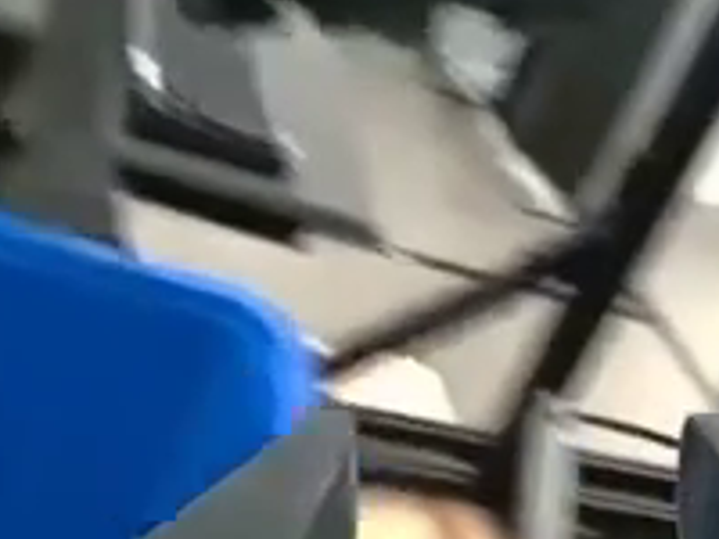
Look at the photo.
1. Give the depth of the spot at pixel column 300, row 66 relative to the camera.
136.3 cm
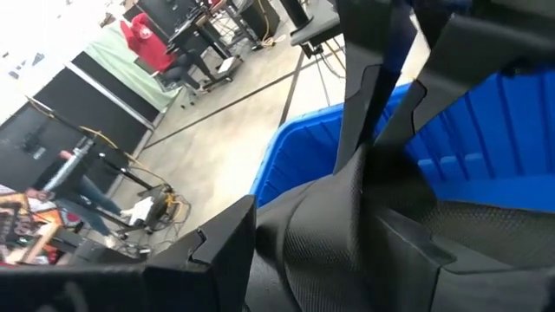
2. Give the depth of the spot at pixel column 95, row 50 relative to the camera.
456.3 cm
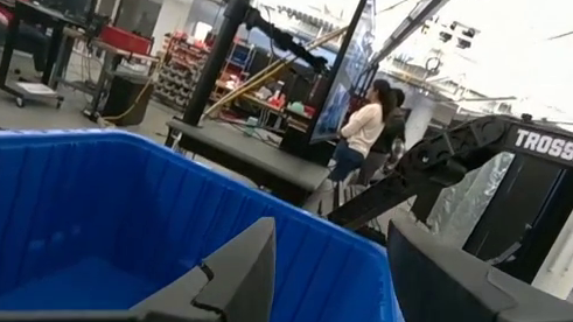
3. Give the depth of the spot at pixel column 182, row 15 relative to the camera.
516.9 cm
